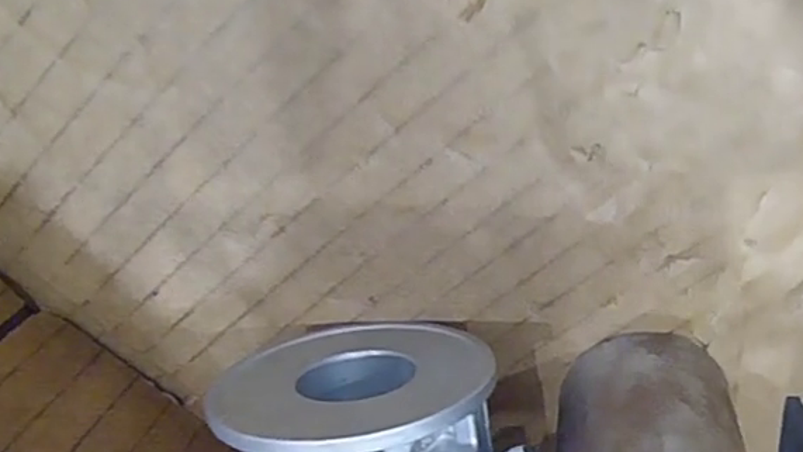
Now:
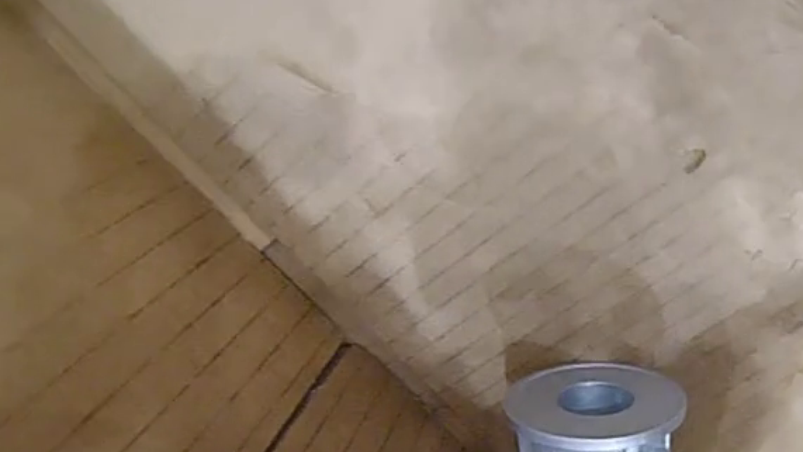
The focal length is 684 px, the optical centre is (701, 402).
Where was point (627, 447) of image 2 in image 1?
[388, 447]
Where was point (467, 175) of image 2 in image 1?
[128, 40]
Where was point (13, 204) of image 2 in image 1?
out of view
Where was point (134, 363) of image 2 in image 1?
out of view
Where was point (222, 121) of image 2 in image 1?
out of view
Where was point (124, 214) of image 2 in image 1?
out of view
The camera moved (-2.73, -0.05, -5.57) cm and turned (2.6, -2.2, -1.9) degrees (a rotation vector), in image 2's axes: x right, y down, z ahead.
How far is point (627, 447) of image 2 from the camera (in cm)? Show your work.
In image 1: (388, 447)
Lens distortion: small
Without the rotation = (388, 447) rotated by (-2.6, 2.2, 1.9) degrees = (416, 467)
Shift in x = 416 - 627 = -211 px
Pixels from centre = 416 - 701 = -285 px
Depth = (focal length · move right - pixels from centre · move ahead) / shift = (684 · (-2.73) - (-285) · (-5.57)) / (-211) = (-1867.32 - 1587.45) / (-211) = -3454.77 / (-211) = 16.4 cm
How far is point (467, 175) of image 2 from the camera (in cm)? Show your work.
In image 1: (128, 40)
Lens distortion: too large to triangulate
Depth ≈ 16.1 cm
